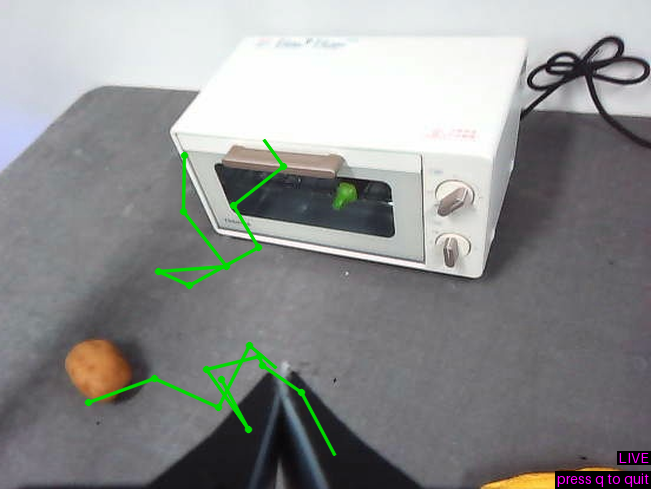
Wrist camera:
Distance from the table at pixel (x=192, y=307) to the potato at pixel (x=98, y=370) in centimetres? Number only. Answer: 14.8
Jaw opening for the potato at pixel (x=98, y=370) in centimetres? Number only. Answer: 8.4
